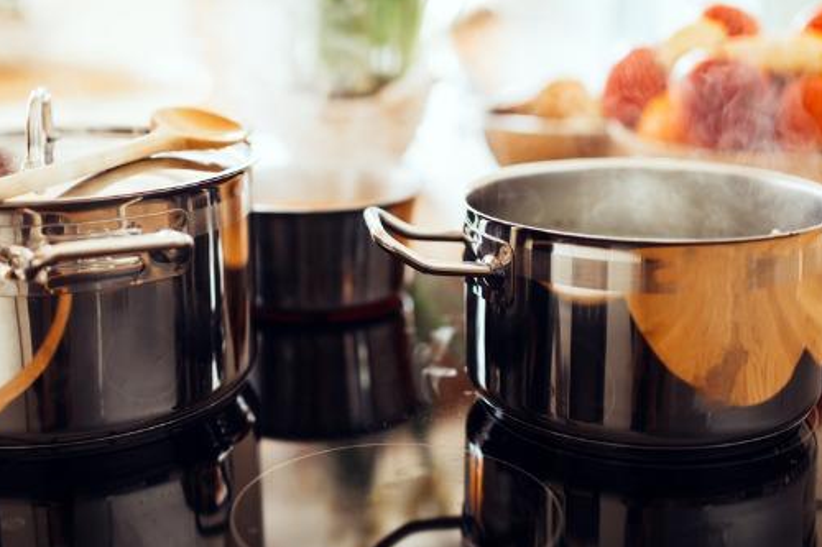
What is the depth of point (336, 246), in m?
0.823
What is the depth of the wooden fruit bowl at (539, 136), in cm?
108.6
